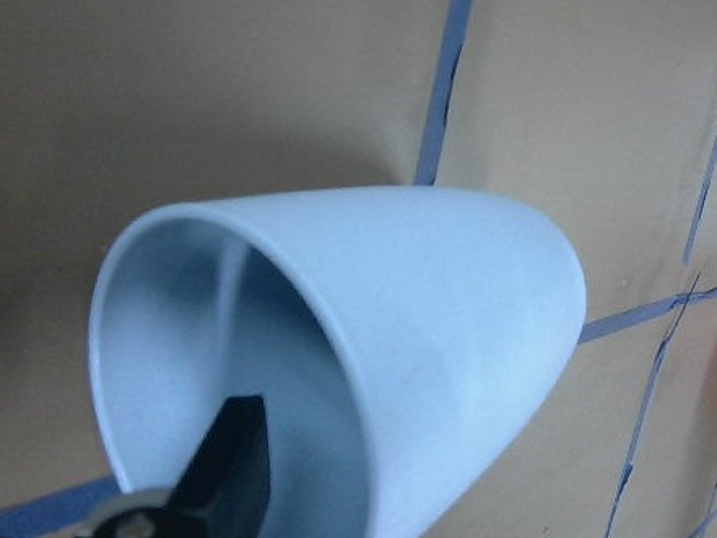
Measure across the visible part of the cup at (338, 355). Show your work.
Actual size ≈ 8.4 cm
Opposite edges: (147, 213), (487, 467)
Apparent size = √((487 − 147)² + (467 − 213)²) = 424 px
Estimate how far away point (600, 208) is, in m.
0.329
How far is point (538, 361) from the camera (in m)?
0.173
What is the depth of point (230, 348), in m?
0.179
